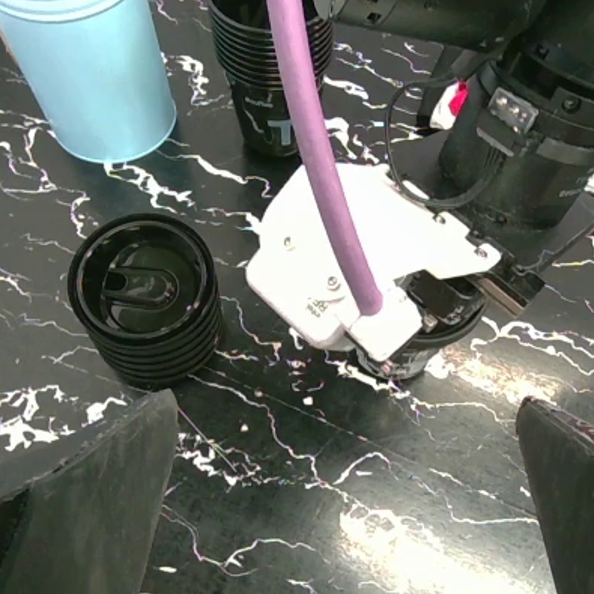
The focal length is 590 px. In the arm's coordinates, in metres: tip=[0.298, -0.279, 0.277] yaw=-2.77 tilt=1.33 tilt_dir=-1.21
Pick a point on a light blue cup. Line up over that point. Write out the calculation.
Light blue cup: pixel (83, 45)
Where the gripper would land: (322, 547)
Error right in the image: about -0.179 m
Error up in the image: about 0.303 m
Image right, in the arm's axes = (cos(yaw), sin(yaw)) = (cos(-2.77), sin(-2.77)) = (-0.932, -0.363)
Image up, in the arm's axes = (-sin(yaw), cos(yaw)) = (0.363, -0.932)
Move = error right * image right + error up * image up = -0.179 * (-0.932, -0.363) + 0.303 * (0.363, -0.932) = (0.277, -0.217) m
Goal = tip + move = (0.298, -0.279) + (0.277, -0.217) = (0.575, -0.496) m
Distance to move = sqrt(0.277^2 + (-0.217)^2) = 0.352 m
Lined up to begin with (within 0.02 m)? 0.352 >= 0.02, so no
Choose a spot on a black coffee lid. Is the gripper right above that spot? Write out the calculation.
Black coffee lid: pixel (143, 290)
Where the gripper would land: (322, 547)
Error right in the image: about -0.124 m
Error up in the image: about 0.145 m
Image right, in the arm's axes = (cos(yaw), sin(yaw)) = (cos(-2.77), sin(-2.77)) = (-0.932, -0.363)
Image up, in the arm's axes = (-sin(yaw), cos(yaw)) = (0.363, -0.932)
Move = error right * image right + error up * image up = -0.124 * (-0.932, -0.363) + 0.145 * (0.363, -0.932) = (0.168, -0.090) m
Goal = tip + move = (0.298, -0.279) + (0.168, -0.090) = (0.466, -0.369) m
Distance to move = sqrt(0.168^2 + (-0.090)^2) = 0.191 m
Lined up (within 0.02 m)? 0.191 >= 0.02, so no
